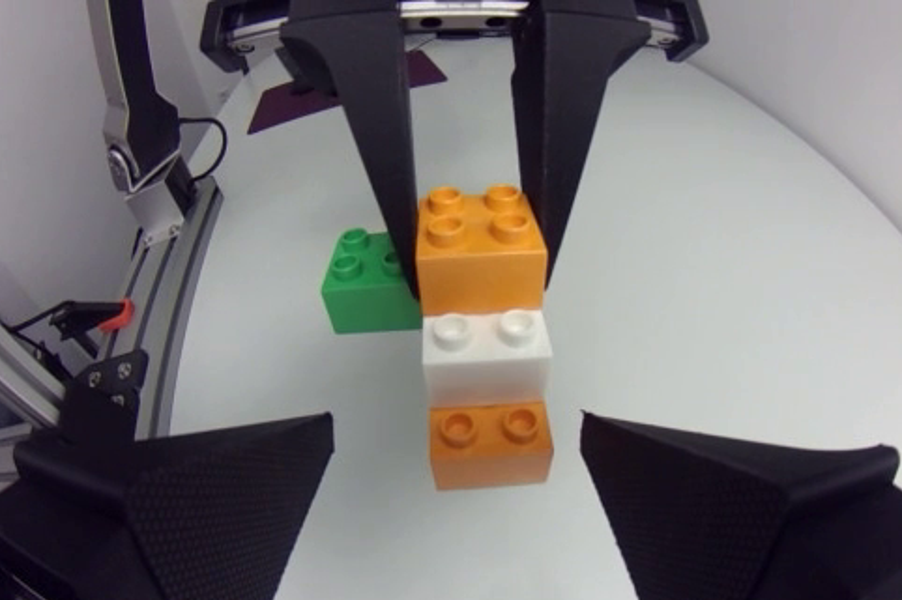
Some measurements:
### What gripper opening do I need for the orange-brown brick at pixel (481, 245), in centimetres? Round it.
3 cm

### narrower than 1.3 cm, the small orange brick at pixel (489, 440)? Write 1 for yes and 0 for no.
0

